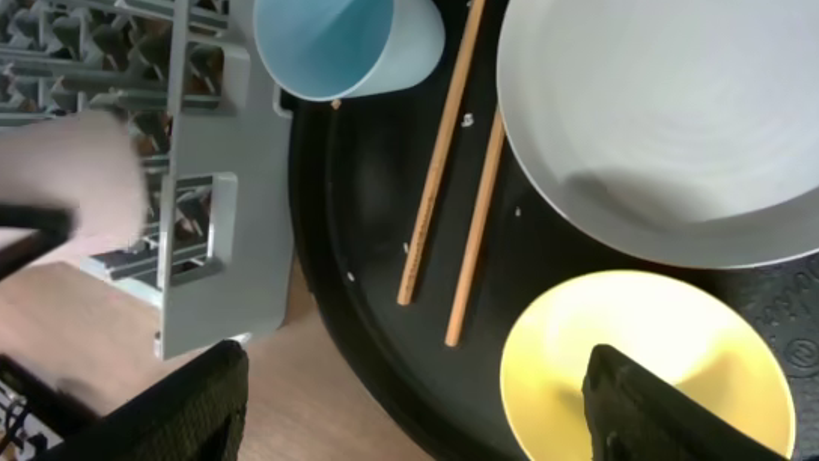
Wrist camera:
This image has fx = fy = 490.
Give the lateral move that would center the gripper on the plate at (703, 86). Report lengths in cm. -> Right by 13.7 cm.
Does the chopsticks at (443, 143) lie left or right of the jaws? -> Right.
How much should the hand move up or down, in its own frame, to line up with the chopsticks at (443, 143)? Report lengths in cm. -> Down by 2.4 cm.
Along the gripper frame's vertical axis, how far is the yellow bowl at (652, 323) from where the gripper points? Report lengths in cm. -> Down by 9.3 cm.
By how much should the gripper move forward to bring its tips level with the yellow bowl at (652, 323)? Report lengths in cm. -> 12.5 cm.
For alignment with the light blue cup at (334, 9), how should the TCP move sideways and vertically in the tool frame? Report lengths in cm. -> Left by 4.1 cm / up by 5.1 cm.
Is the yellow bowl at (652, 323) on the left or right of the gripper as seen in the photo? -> Right.
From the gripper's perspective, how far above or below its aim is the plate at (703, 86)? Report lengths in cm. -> Up by 1.9 cm.
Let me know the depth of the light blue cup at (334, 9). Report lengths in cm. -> 24.9 cm.
